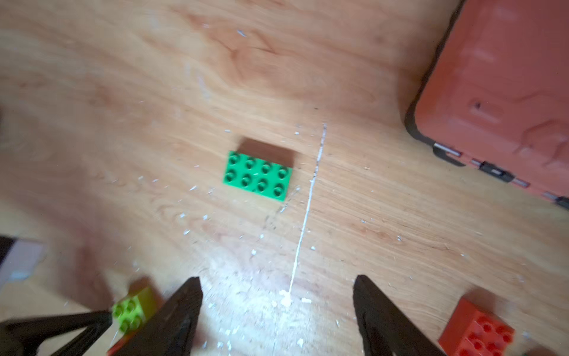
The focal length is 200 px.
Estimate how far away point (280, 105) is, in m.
0.207
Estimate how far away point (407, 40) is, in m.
0.189
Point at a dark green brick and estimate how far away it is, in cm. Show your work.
Pixel: (257, 176)
Opposite edges: (226, 167), (288, 185)
Size in pixels = sqrt((288 - 226)**2 + (185 - 167)**2) = 65 px
True size ~ 6.3 cm
Distance from the camera = focal length * true size / size in pixels = 200 * 6.3 / 65 = 19.4 cm
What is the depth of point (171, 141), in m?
0.224
